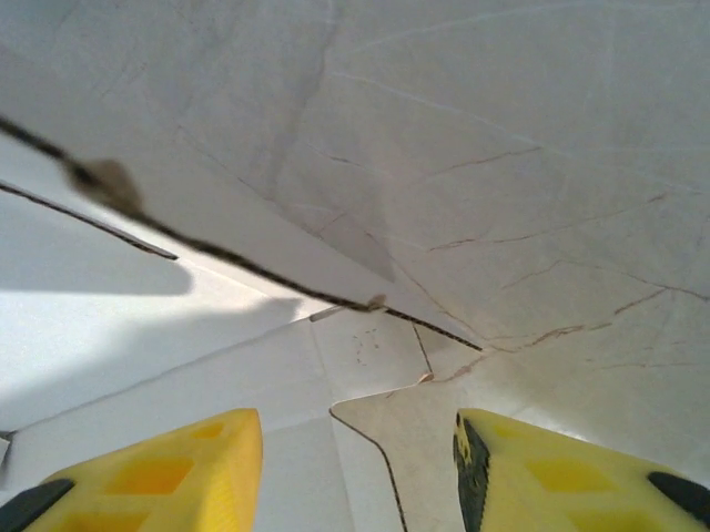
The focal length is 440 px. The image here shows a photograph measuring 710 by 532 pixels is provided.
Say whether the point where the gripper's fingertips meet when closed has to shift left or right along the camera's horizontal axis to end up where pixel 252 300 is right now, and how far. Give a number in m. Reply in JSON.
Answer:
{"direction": "left", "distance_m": 0.031}

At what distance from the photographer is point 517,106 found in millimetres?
88

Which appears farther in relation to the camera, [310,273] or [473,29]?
[310,273]

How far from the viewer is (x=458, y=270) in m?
0.102

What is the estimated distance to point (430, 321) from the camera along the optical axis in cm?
10.8

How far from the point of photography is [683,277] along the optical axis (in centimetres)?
8.1

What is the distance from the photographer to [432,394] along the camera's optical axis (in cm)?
11.3

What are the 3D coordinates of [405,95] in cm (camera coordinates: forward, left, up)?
(9.9, -1.3, 3.9)

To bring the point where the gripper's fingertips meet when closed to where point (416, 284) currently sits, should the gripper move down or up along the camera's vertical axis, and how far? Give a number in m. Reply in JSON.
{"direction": "up", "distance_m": 0.031}

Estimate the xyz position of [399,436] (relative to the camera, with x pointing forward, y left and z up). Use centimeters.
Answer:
(12.1, -1.4, -4.7)

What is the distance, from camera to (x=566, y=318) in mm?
93

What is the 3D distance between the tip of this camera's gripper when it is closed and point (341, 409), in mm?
34

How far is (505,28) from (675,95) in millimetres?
33

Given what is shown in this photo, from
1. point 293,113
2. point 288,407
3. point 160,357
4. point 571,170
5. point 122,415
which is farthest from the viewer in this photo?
point 122,415

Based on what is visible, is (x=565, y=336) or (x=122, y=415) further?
(x=122, y=415)

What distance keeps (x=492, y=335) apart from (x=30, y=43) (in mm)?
198

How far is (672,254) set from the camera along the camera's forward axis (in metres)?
0.081

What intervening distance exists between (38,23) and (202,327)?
131 millimetres

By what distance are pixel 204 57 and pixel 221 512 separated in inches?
4.62

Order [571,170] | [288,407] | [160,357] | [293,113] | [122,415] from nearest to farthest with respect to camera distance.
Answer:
[571,170]
[293,113]
[288,407]
[160,357]
[122,415]

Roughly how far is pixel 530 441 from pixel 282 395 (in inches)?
3.22

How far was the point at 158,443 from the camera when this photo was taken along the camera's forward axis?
7.5 cm

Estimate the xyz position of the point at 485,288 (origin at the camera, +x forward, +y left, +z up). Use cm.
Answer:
(10.0, -3.1, -0.5)

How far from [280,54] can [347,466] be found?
0.118m

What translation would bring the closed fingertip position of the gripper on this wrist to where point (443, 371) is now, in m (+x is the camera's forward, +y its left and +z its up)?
(0.017, -0.022, 0.009)

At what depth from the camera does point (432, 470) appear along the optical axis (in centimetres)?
11.8

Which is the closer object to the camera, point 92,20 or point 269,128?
point 269,128
